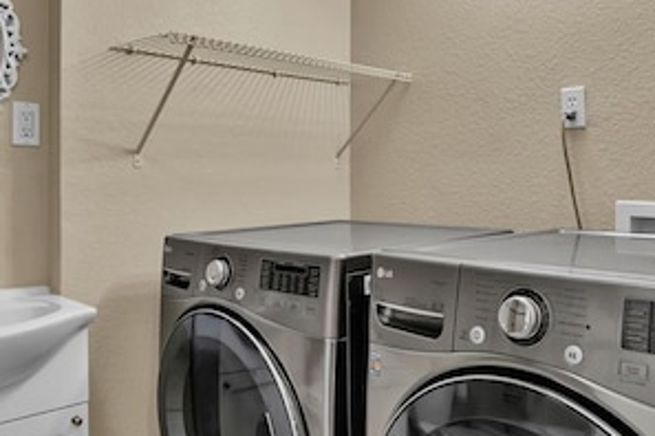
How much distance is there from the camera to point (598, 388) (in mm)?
869

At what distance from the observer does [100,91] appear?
6.32ft

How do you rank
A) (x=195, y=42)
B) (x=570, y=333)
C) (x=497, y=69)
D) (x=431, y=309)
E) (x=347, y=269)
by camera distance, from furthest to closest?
(x=497, y=69), (x=195, y=42), (x=347, y=269), (x=431, y=309), (x=570, y=333)

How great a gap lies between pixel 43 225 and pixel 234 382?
0.80m

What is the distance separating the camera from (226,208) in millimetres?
2232

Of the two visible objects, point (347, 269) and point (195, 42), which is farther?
point (195, 42)

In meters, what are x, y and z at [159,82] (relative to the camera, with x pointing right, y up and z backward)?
(-0.54, 0.45, -2.05)

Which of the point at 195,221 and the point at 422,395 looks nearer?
the point at 422,395

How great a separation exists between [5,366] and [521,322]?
3.82ft

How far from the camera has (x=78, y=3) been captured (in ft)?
6.11

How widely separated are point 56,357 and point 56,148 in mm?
616

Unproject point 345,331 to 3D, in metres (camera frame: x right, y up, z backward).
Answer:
(0.04, -0.24, -1.37)

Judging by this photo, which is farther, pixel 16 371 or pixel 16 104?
pixel 16 104

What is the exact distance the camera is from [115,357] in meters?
1.99

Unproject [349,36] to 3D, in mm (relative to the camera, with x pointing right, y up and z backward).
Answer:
(100, 767, -2547)

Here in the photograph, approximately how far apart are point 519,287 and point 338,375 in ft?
1.72

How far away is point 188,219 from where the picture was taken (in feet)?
7.02

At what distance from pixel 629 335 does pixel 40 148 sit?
1701mm

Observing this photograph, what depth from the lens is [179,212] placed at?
2.12 metres

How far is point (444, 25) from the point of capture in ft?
7.17

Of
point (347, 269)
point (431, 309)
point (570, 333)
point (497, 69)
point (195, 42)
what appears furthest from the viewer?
point (497, 69)

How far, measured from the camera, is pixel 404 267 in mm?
1181

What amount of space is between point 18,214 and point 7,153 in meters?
0.18
